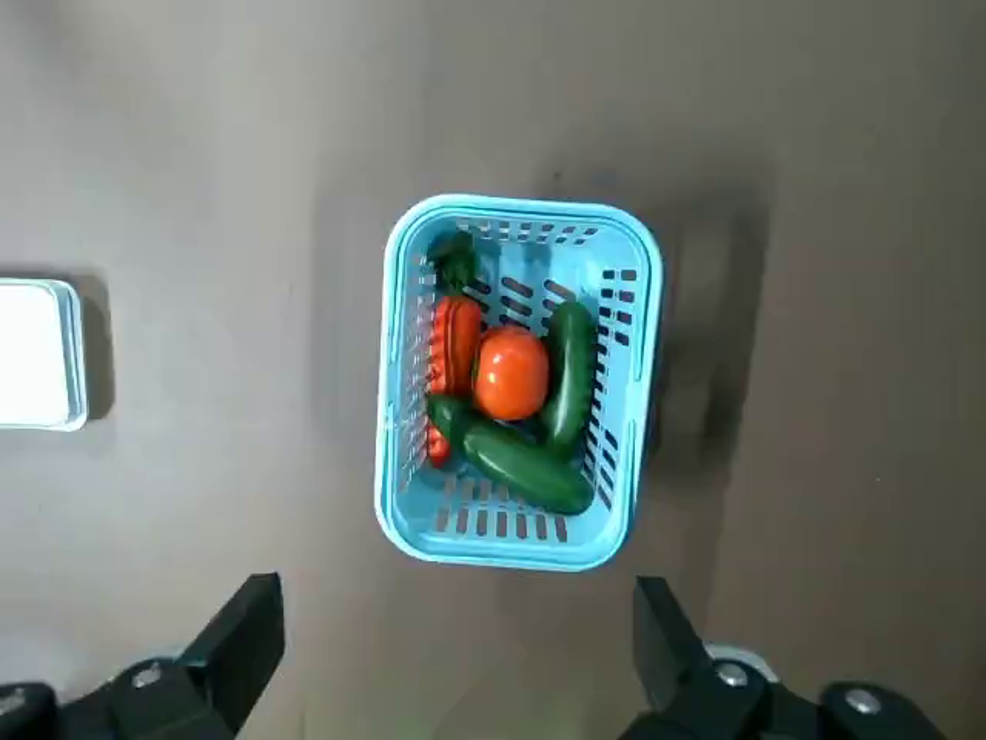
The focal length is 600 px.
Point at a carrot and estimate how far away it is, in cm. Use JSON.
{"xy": [450, 353], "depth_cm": 54.8}
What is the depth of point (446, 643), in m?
0.638
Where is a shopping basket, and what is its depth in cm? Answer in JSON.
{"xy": [404, 535], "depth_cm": 46.4}
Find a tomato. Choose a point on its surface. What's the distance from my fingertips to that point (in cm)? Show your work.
Where the fingertips would meet: pixel (462, 581), depth ~ 15.6 cm
Tomato: pixel (512, 373), depth ~ 51.3 cm
Ahead = object depth - fingertip depth = 51.3 - 15.6 = 35.7 cm
Right of the fingertips ~ 2.3 cm
Down from the fingertips ~ -5.4 cm
Distance = sqrt(ahead**2 + right**2 + down**2) = sqrt(35.7**2 + 2.3**2 + (-5.4)**2) = 36.2 cm
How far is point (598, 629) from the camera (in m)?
0.632
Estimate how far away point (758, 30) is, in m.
0.532
